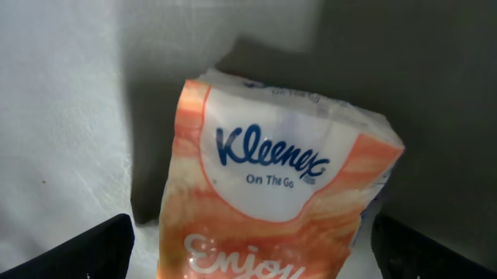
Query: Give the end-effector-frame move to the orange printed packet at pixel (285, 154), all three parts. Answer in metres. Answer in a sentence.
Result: In gripper coordinates, the offset from the fingertips to the orange printed packet is 0.010 m right, 0.041 m up and 0.015 m back.
